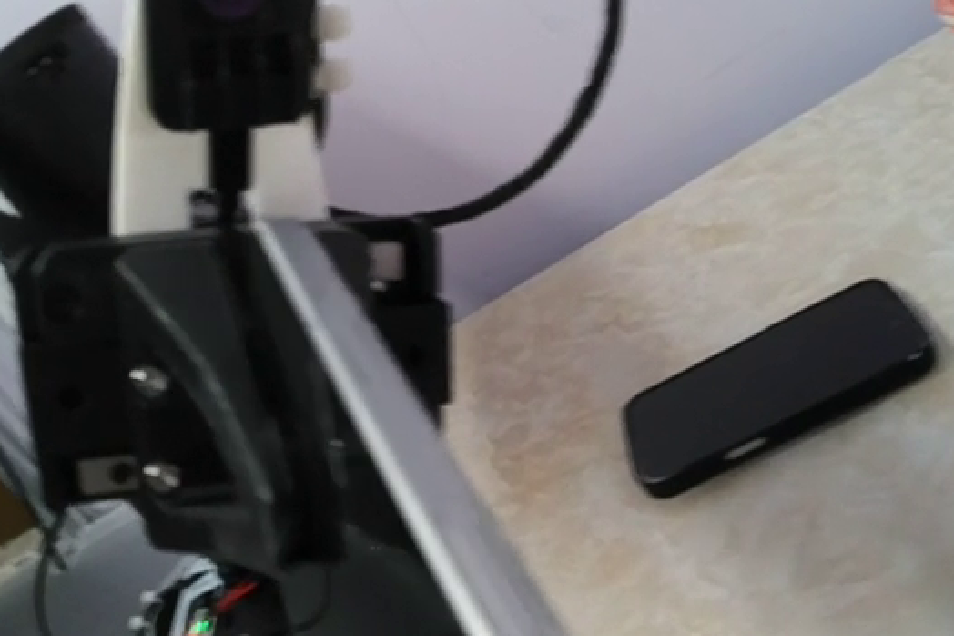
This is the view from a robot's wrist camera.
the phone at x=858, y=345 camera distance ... 15.8 inches
